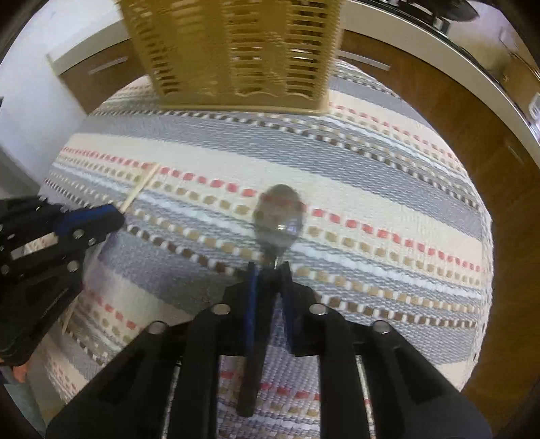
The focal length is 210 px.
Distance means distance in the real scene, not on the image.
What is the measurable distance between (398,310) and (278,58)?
209 mm

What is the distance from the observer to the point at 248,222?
0.468 ft

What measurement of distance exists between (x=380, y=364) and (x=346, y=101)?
0.755 ft

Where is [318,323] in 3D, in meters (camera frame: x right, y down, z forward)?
(0.019, 0.041, 0.073)

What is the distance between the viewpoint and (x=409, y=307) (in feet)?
0.391

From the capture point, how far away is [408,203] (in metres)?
0.148

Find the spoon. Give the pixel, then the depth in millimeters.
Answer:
(278,213), 143 millimeters

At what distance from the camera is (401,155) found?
0.165 metres

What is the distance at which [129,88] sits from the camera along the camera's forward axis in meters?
0.220

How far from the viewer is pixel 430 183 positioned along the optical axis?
155 millimetres

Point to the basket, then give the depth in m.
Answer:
(236, 50), 0.121 m

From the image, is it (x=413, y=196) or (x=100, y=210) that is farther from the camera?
(x=413, y=196)

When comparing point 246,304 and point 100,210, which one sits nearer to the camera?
point 246,304

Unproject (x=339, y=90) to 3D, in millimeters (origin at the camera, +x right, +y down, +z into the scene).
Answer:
(80, -149, 198)

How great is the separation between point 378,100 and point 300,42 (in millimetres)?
136

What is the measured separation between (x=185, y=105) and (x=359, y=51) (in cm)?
26.6

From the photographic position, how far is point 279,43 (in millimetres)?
113

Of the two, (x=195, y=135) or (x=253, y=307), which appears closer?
(x=253, y=307)

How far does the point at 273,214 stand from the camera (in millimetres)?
143
